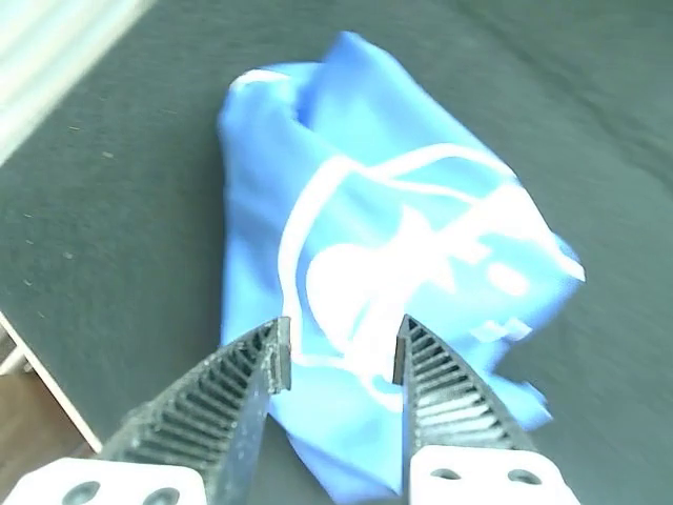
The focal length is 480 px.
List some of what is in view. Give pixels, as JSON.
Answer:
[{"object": "blue shirt", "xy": [359, 241]}]

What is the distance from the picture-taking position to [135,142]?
0.273 metres

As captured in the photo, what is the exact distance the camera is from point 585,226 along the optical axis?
0.207m

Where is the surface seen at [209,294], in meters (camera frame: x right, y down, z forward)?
(-0.061, 0.026, 0.254)

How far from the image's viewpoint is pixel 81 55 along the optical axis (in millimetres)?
289

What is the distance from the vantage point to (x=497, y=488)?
0.236ft

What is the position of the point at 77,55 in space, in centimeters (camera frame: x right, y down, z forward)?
(-14.9, -11.4, 28.9)

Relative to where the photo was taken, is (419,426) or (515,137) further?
(515,137)

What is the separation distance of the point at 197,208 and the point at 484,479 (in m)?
0.216

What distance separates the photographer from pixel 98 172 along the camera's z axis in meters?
0.278

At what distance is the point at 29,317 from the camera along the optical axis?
0.924ft

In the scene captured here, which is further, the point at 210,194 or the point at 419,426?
the point at 210,194

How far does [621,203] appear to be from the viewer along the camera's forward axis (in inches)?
8.01

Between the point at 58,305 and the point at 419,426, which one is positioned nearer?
the point at 419,426

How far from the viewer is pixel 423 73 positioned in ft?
0.755

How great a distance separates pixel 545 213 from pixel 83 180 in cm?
24.9

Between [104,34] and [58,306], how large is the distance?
0.533 feet

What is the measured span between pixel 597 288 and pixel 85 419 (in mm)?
268
